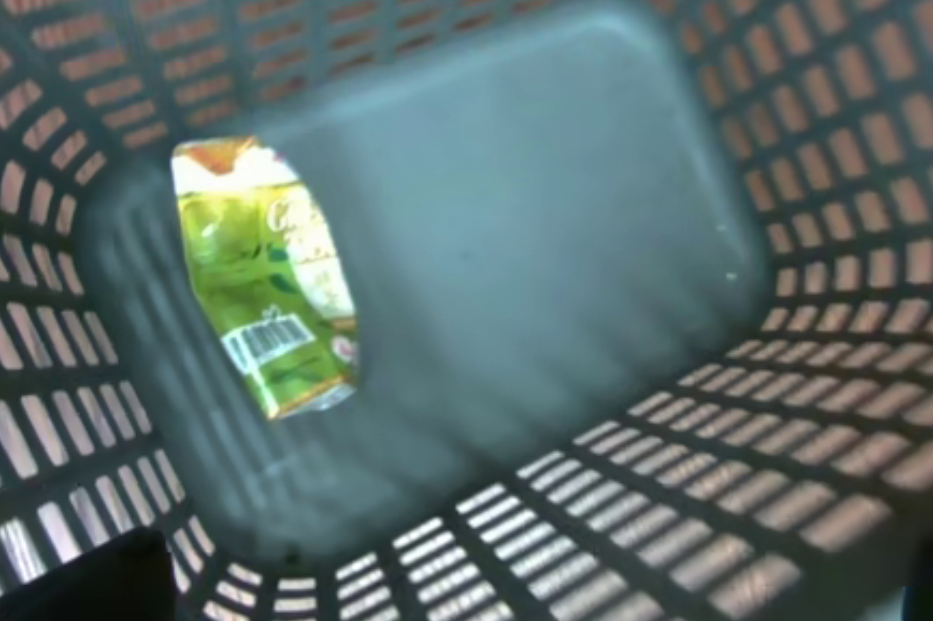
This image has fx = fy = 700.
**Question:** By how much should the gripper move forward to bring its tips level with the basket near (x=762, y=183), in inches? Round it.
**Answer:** Approximately 14 inches.

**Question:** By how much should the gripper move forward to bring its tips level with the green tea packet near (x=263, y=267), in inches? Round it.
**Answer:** Approximately 9 inches.

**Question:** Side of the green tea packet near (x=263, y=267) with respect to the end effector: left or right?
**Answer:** I'm going with left.

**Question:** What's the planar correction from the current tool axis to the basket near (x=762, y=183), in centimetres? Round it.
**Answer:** Aligning the claw with the basket near (x=762, y=183) in gripper coordinates takes 14 centimetres right and 4 centimetres down.

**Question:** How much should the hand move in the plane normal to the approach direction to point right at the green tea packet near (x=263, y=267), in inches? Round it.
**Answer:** It's 5 inches left and 2 inches down in the gripper's frame.

